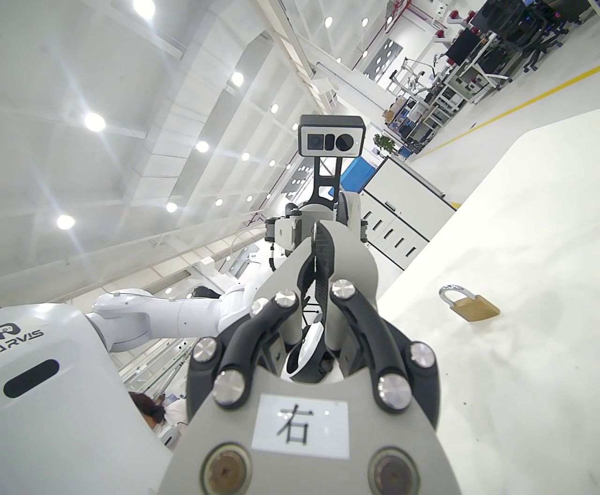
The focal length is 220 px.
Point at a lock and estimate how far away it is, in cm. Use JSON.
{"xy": [470, 307], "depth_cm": 27.4}
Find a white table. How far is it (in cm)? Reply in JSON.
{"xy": [524, 224], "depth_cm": 30.6}
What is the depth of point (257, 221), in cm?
729.6
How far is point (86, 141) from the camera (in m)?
2.64
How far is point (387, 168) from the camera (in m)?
2.23
